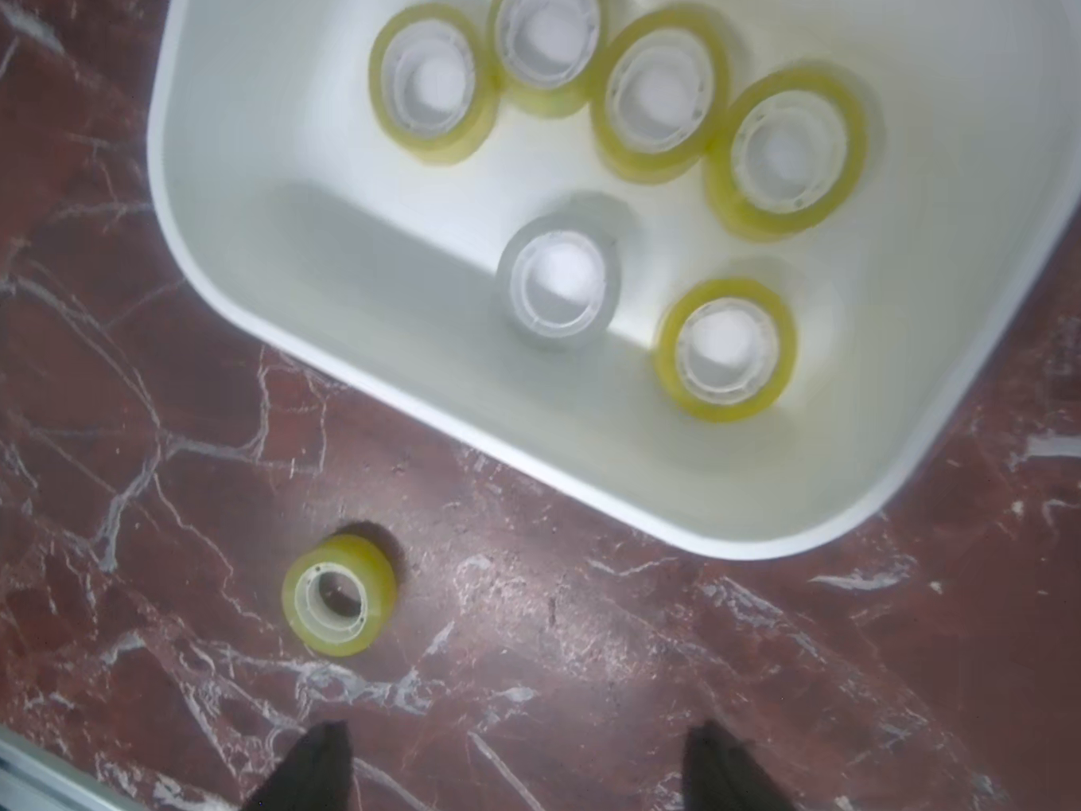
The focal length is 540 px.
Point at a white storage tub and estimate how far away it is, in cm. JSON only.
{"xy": [337, 243], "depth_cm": 22.0}
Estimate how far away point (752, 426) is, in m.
0.211
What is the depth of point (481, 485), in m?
0.238
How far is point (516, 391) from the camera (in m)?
0.214
